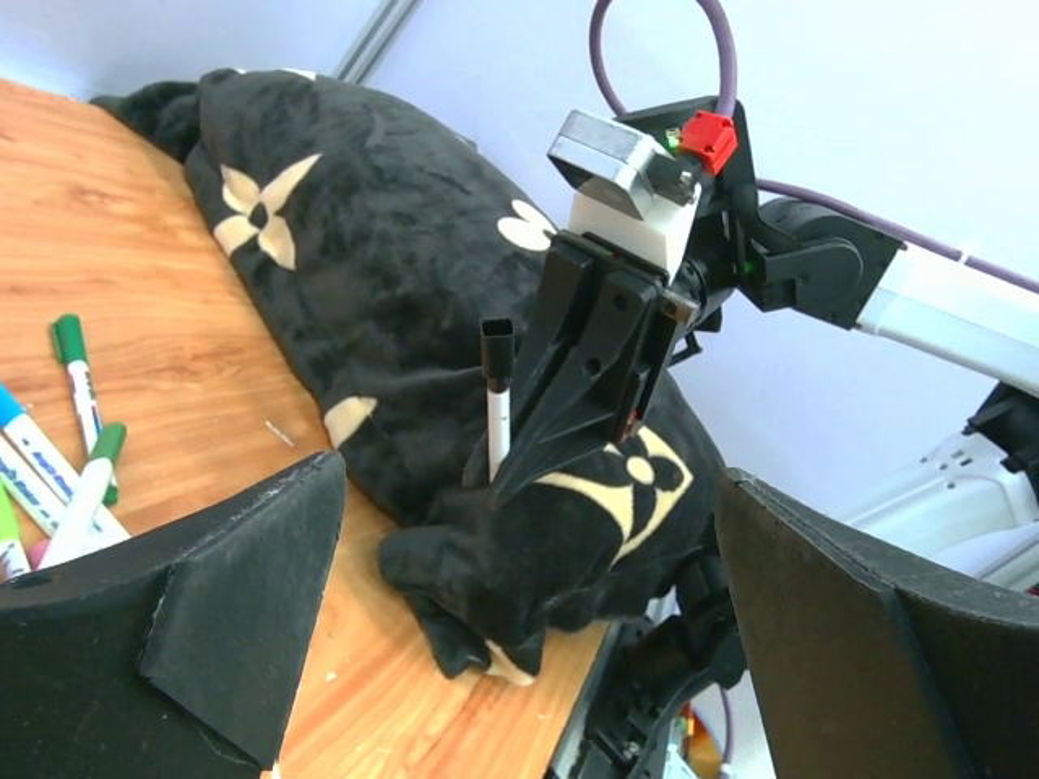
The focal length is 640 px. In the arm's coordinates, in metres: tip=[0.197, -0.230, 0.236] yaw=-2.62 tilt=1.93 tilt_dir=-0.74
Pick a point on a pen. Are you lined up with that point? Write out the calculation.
Pen: at (499, 426)
Going straight down, the gripper lands: below the picture
Offset right in the picture ~ 0.020 m
Offset up in the picture ~ 0.122 m
Picture right, in the arm's axes = (cos(yaw), sin(yaw)) = (cos(-2.62), sin(-2.62)) = (-0.867, -0.498)
Picture up, in the arm's axes = (-sin(yaw), cos(yaw)) = (0.498, -0.867)
Move = offset right * picture right + offset up * picture up = 0.020 * (-0.867, -0.498) + 0.122 * (0.498, -0.867) = (0.043, -0.116) m
Goal = tip + move = (0.197, -0.230) + (0.043, -0.116) = (0.240, -0.346) m
Distance to move = sqrt(0.043**2 + (-0.116)**2) = 0.124 m
Lined up (within 0.02 m)? 0.124 >= 0.02, so no
